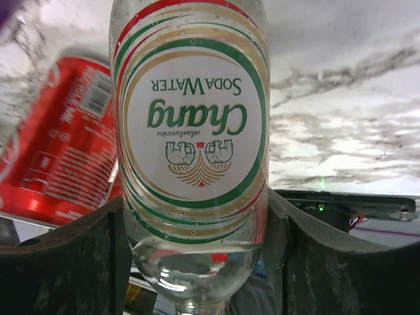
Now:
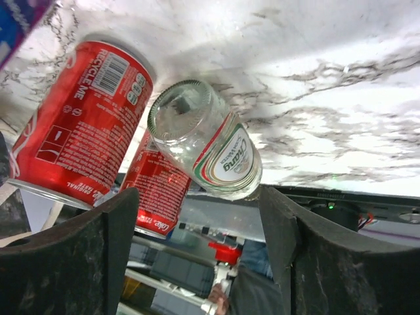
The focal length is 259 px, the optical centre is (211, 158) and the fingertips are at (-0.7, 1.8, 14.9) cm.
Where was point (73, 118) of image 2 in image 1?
[60, 143]
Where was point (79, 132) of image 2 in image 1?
[67, 158]
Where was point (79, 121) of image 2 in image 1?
[67, 145]
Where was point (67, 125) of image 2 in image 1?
[54, 151]
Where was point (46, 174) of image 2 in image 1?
[34, 205]
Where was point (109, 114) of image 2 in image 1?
[98, 137]
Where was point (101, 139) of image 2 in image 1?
[91, 164]
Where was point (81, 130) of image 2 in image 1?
[69, 155]
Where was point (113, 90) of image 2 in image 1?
[101, 111]
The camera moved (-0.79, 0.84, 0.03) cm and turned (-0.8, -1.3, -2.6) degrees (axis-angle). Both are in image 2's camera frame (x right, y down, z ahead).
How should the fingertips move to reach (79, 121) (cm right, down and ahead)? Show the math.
Same point in image 1: (67, 145)
Lens distortion: small
With the camera's turn undone = (67, 145) rotated by (0.8, 1.3, 2.6) degrees = (75, 135)
Shift in y = 135 − 121 = 14 px
Pixels from centre = 135 − 158 = -23 px
Depth = (focal length × move down − pixels from centre × move ahead) ÷ shift = (259 × 0.84 − (-23) × 0.03) ÷ 14 = (217.56 − (-0.69)) ÷ 14 = 218.25 ÷ 14 = 15.6 cm
Right of the camera = (x − centre x) × depth ÷ focal length = (79 − 211) × 15.6 ÷ 259 = -8.0 cm
Down from the camera = (y − centre y) × depth ÷ focal length = (121 − 158) × 15.6 ÷ 259 = -2.2 cm
Offset = (right, down, depth) − fingertips = (-8.0, -2.2, 15.6) − (-0.7, 1.8, 14.9) = (-7.3, -4.0, 0.7) cm
Would closing now pinch that exact spot? no
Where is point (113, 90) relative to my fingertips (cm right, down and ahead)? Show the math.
Same point in image 1: (101, 111)
Lens distortion: small
With the camera's turn undone = (101, 111) rotated by (0.8, 1.3, 2.6) degrees = (110, 103)
Shift in y = 103 − 90 = 13 px
Pixels from centre = 103 − 158 = -55 px
Depth = (focal length × move down − pixels from centre × move ahead) ÷ shift = (259 × 0.84 − (-55) × 0.03) ÷ 13 = (217.56 − (-1.65)) ÷ 13 = 219.21 ÷ 13 = 16.9 cm
Right of the camera = (x − centre x) × depth ÷ focal length = (113 − 211) × 16.9 ÷ 259 = -6.4 cm
Down from the camera = (y − centre y) × depth ÷ focal length = (90 − 158) × 16.9 ÷ 259 = -4.4 cm
Offset = (right, down, depth) − fingertips = (-6.4, -4.4, 16.9) − (-0.7, 1.8, 14.9) = (-5.7, -6.2, 2.0) cm
Would closing now pinch that exact spot? no
